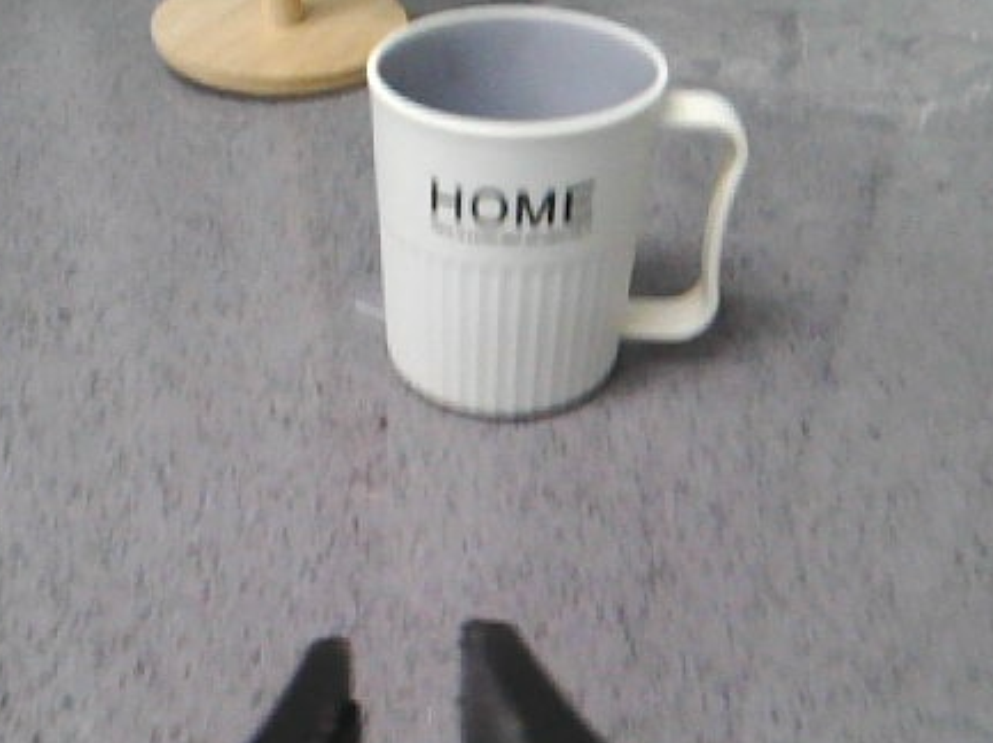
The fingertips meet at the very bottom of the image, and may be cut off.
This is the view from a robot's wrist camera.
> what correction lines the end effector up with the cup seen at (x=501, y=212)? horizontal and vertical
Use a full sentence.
The alignment correction needed for the cup seen at (x=501, y=212) in the gripper's frame is 0.9 inches to the right and 0.7 inches up.
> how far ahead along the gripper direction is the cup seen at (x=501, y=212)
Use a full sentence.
Only counting the approach direction, the cup seen at (x=501, y=212) is forward of the fingertip plane by 7.2 inches.
